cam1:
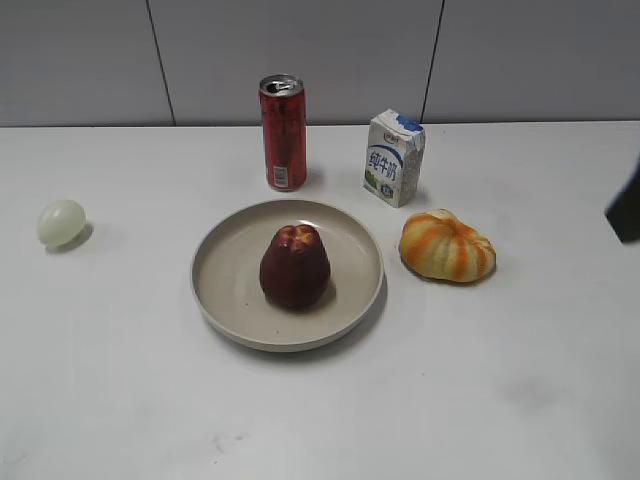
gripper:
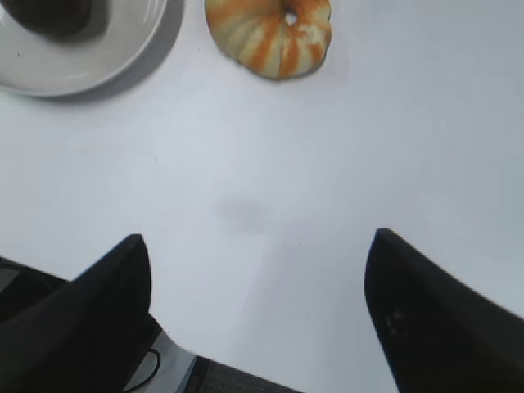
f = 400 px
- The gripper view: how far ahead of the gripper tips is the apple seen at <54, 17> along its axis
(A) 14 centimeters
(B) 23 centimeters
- (B) 23 centimeters
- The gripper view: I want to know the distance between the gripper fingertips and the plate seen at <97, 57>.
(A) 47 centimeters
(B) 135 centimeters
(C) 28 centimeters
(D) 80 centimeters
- (C) 28 centimeters
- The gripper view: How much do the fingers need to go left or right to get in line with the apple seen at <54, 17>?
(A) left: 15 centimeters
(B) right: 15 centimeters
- (A) left: 15 centimeters
